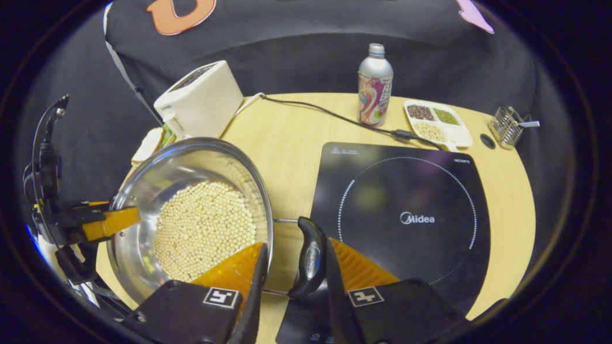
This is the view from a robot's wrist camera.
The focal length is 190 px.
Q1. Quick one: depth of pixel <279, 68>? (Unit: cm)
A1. about 50.0 centimetres

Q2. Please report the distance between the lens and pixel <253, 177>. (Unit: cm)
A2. about 16.1 centimetres

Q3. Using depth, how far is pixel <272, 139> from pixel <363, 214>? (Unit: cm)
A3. about 26.0 centimetres

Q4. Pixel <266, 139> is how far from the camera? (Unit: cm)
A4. about 38.8 centimetres

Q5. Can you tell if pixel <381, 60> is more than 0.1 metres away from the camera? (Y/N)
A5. Y

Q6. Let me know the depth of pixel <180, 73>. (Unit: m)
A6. about 0.487 metres

